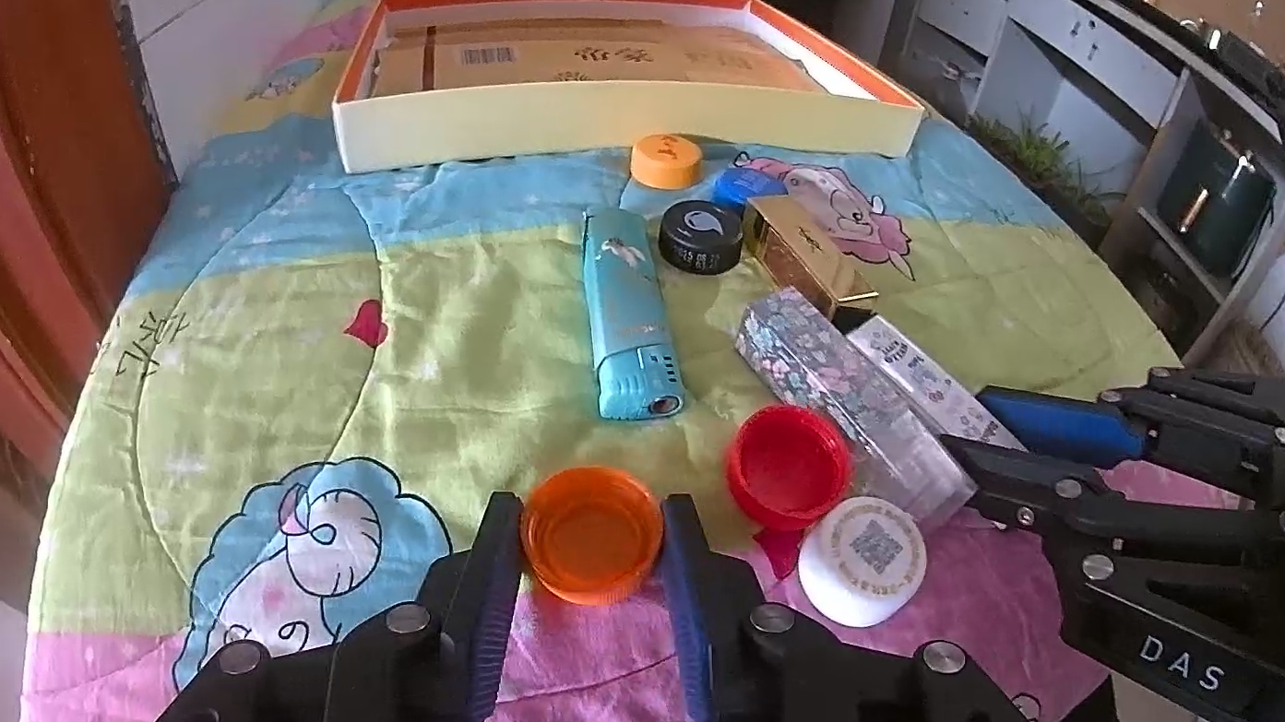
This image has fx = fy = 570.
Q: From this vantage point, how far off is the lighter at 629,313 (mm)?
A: Estimated at 162 millimetres.
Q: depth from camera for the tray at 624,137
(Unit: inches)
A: Around 9.5 inches.
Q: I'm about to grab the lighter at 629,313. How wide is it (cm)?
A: Approximately 2.3 centimetres.
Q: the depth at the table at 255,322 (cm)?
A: About 16.0 centimetres from the camera.
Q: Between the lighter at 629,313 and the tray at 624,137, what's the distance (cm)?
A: About 11.7 centimetres.
